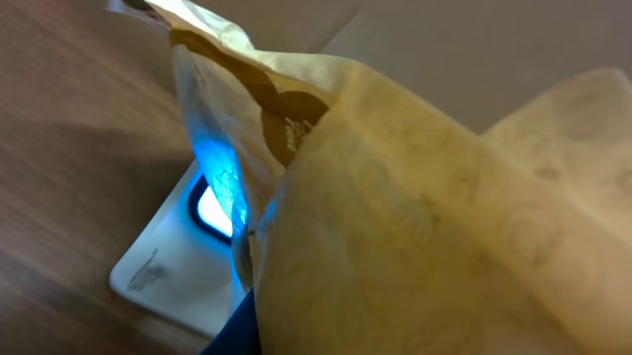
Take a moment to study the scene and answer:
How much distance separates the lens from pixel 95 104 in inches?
8.98

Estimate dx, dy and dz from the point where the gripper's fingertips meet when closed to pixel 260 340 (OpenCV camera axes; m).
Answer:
(-0.010, -0.003, -0.034)

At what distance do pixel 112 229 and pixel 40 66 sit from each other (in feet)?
0.409

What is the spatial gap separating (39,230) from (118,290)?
5.4 centimetres

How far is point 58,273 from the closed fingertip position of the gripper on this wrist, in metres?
0.157

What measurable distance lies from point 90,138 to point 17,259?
0.281 feet

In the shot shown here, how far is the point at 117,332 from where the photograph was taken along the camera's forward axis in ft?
0.574

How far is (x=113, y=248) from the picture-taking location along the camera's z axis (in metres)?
0.193

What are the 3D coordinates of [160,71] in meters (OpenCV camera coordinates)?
(-0.134, -0.092, 0.280)

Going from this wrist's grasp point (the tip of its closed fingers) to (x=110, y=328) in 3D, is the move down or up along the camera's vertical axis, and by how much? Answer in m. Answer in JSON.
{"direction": "down", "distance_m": 0.049}

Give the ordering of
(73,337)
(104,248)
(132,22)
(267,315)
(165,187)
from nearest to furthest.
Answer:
(267,315), (73,337), (104,248), (165,187), (132,22)

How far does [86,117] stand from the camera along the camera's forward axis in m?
0.219

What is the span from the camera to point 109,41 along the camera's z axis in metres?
0.260

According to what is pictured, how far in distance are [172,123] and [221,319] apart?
0.525 ft

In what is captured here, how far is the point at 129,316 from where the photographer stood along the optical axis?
0.182 meters

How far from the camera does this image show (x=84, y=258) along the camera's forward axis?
181 mm

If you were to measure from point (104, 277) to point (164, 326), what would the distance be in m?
0.045

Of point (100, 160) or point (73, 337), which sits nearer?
point (73, 337)

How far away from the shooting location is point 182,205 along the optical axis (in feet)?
0.527

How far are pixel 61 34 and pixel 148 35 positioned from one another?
0.067m

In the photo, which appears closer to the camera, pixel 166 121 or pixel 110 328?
pixel 110 328

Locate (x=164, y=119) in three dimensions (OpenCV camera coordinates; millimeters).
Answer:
(-121, -46, 259)

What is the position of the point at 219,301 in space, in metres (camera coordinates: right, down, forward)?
(-0.052, 0.070, 0.179)

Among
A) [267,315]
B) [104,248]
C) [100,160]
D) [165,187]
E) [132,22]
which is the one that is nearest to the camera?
[267,315]

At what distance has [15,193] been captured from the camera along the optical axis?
17.5cm

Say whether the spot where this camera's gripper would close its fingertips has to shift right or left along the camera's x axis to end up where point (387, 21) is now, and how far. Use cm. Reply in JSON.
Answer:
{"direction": "right", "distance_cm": 4.9}

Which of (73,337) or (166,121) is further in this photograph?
(166,121)
